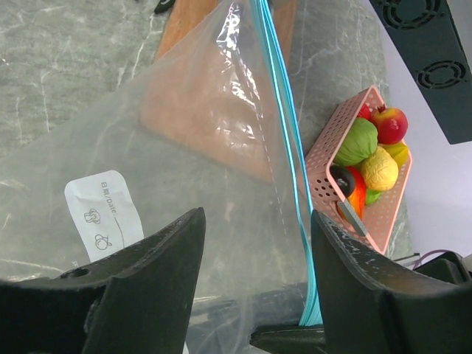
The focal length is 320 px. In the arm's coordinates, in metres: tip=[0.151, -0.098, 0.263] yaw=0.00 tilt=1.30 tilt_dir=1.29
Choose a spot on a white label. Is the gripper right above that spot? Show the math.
White label: pixel (102, 210)
Going straight down, the gripper lands at: (92, 245)
Error right in the picture ≈ 0.004 m
Error up in the picture ≈ 0.037 m
Picture right, in the arm's axes = (cos(yaw), sin(yaw)) = (cos(0.00), sin(0.00)) = (1.000, 0.000)
Picture up, in the arm's axes = (-sin(yaw), cos(yaw)) = (0.000, 1.000)
Move = error right × picture right + error up × picture up = 0.004 × (1.000, 0.000) + 0.037 × (0.000, 1.000) = (0.004, 0.037) m
Target = tip + move = (0.151, -0.098) + (0.004, 0.037) = (0.155, -0.061) m
Distance to move = √(0.004² + 0.037²) = 0.037 m
Lined up (within 0.02 m)? 0.037 ≥ 0.02, so no
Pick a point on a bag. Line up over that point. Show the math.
Bag: pixel (183, 144)
Going straight down, the gripper lands at: (92, 245)
Error right in the picture ≈ 0.084 m
Error up in the picture ≈ 0.134 m
Picture right, in the arm's axes = (cos(yaw), sin(yaw)) = (cos(0.00), sin(0.00)) = (1.000, 0.000)
Picture up, in the arm's axes = (-sin(yaw), cos(yaw)) = (0.000, 1.000)
Move = error right × picture right + error up × picture up = 0.084 × (1.000, 0.000) + 0.134 × (0.000, 1.000) = (0.084, 0.134) m
Target = tip + move = (0.151, -0.098) + (0.084, 0.134) = (0.235, 0.036) m
Distance to move = √(0.084² + 0.134²) = 0.158 m
Lined up to begin with (within 0.02 m)? 0.158 ≥ 0.02, so no
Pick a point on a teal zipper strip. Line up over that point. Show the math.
Teal zipper strip: pixel (313, 320)
Going straight down, the gripper lands at: (92, 245)
Error right in the picture ≈ 0.062 m
Error up in the picture ≈ -0.052 m
Picture right, in the arm's axes = (cos(yaw), sin(yaw)) = (cos(0.00), sin(0.00)) = (1.000, 0.000)
Picture up, in the arm's axes = (-sin(yaw), cos(yaw)) = (0.000, 1.000)
Move = error right × picture right + error up × picture up = 0.062 × (1.000, 0.000) + (-0.052) × (0.000, 1.000) = (0.062, -0.052) m
Target = tip + move = (0.151, -0.098) + (0.062, -0.052) = (0.213, -0.150) m
Distance to move = √(0.062² + (-0.052)²) = 0.081 m
Lined up to begin with (within 0.02 m)? 0.081 ≥ 0.02, so no
